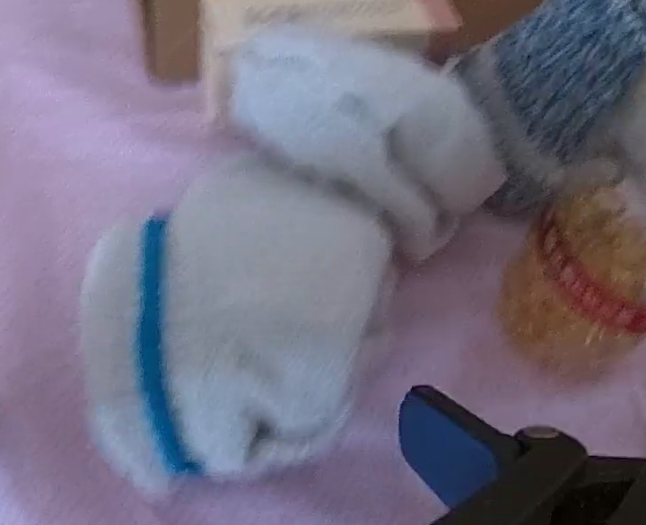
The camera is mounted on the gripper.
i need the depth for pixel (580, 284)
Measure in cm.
15.2
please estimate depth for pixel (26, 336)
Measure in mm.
160
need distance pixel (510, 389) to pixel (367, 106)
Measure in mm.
87
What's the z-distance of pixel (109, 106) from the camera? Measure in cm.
20.7
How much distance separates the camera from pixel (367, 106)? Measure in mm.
141
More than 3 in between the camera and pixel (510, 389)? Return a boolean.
True
